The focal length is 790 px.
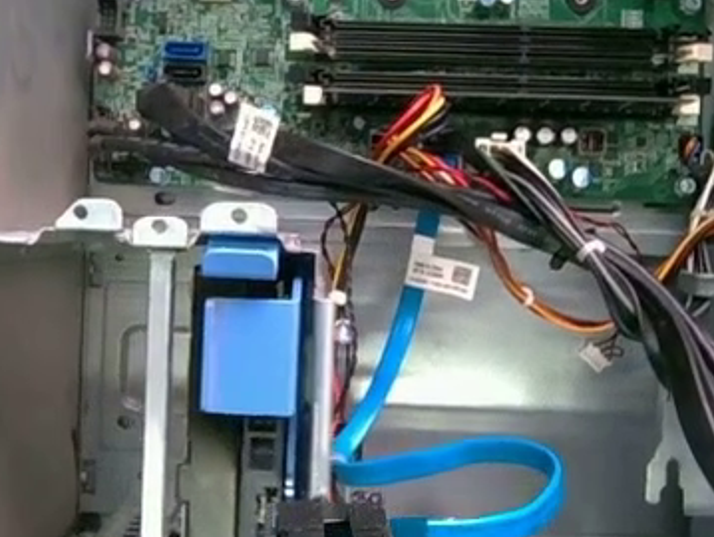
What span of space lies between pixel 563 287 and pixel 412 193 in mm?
111

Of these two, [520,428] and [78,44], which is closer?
[78,44]

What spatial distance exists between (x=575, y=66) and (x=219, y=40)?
14.1cm

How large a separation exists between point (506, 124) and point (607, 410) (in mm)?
128

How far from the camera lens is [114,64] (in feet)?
1.00

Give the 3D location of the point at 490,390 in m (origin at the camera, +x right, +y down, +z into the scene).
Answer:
(0.055, 0.051, 0.340)

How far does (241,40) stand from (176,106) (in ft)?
0.22

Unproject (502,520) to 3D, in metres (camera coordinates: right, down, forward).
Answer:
(0.032, 0.055, 0.181)

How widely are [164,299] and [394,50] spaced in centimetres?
16.9

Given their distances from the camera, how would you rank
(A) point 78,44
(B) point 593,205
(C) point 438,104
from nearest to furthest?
(C) point 438,104 → (A) point 78,44 → (B) point 593,205

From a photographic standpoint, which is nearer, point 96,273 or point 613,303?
point 613,303

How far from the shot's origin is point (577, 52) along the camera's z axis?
311 millimetres

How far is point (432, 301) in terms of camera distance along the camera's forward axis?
1.107ft

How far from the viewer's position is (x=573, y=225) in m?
0.26

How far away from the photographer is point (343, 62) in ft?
1.02

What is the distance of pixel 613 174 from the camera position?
32.1 cm

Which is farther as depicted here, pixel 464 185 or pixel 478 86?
pixel 478 86

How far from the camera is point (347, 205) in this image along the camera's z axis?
0.26 meters

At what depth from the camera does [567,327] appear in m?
0.32

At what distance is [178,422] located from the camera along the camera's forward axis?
18.5 centimetres

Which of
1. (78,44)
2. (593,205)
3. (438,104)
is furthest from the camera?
(593,205)

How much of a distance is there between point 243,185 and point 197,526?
0.11m

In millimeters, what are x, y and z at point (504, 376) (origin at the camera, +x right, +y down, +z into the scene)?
(61, 45, 340)
